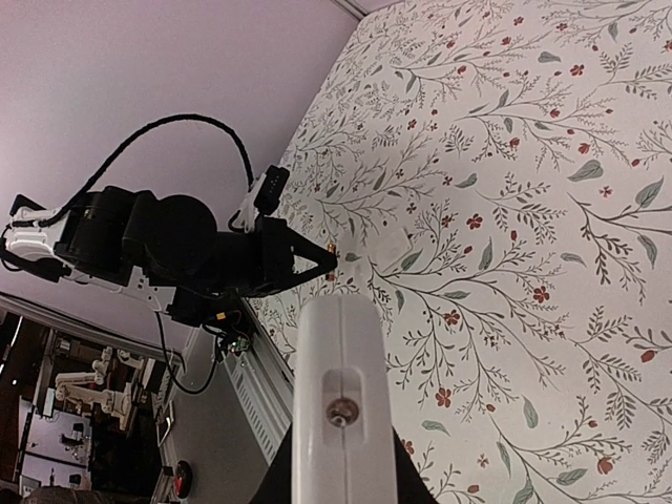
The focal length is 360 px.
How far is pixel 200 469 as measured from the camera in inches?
23.53

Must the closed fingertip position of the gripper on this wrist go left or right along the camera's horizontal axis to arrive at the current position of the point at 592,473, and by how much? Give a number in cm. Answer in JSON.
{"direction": "right", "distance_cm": 17.4}

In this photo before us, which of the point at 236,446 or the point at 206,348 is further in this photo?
the point at 206,348

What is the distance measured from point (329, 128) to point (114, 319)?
67.8 centimetres

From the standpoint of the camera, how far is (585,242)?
23.8 cm

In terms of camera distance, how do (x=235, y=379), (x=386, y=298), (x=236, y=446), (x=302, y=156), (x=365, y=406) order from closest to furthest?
(x=365, y=406)
(x=386, y=298)
(x=236, y=446)
(x=235, y=379)
(x=302, y=156)

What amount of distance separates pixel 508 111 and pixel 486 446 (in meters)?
0.329

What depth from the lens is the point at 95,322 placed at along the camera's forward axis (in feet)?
2.414

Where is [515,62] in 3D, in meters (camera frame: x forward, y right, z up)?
(0.349, 0.210, 0.223)

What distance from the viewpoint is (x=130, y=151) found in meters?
0.678

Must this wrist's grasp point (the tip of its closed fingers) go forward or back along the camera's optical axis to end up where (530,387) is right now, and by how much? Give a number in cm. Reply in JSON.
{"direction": "forward", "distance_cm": 14.1}

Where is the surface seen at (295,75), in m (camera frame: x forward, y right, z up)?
(0.791, -0.102, 0.423)

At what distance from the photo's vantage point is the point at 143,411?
1209 mm

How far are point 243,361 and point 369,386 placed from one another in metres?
0.583

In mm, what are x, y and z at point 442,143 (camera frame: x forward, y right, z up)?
(406, 126, 129)

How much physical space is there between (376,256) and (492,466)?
0.267 meters

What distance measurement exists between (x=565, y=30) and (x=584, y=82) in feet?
0.301

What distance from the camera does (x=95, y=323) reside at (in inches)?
28.96

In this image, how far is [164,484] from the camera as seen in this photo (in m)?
0.694

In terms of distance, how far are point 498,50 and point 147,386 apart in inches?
47.37

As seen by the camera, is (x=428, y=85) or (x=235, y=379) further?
(x=235, y=379)

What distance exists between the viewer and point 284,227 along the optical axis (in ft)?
1.151

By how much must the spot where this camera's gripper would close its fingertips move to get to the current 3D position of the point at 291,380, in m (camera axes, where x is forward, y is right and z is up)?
(0.380, -0.066, -0.127)

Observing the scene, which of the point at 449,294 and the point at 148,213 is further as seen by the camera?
the point at 449,294

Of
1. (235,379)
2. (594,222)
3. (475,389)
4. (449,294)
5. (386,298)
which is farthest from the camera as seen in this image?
(235,379)

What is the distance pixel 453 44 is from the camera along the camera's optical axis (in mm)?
453

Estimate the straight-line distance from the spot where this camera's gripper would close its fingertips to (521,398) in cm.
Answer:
21.1
